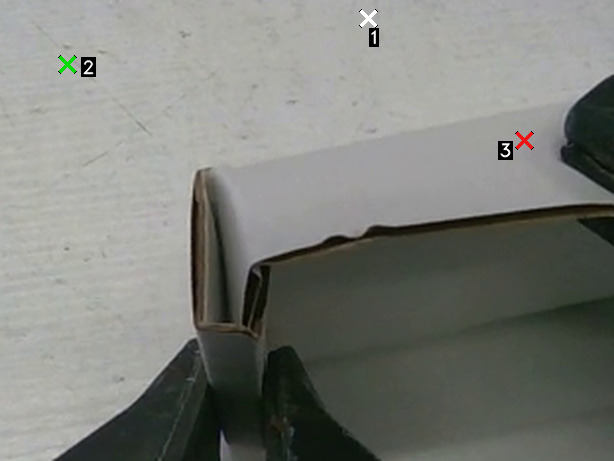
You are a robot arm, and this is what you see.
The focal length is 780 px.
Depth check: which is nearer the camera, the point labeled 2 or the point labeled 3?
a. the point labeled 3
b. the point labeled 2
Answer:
a
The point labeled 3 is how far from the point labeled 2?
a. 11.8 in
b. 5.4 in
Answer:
b
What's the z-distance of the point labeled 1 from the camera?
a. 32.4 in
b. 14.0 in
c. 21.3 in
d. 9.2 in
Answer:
d
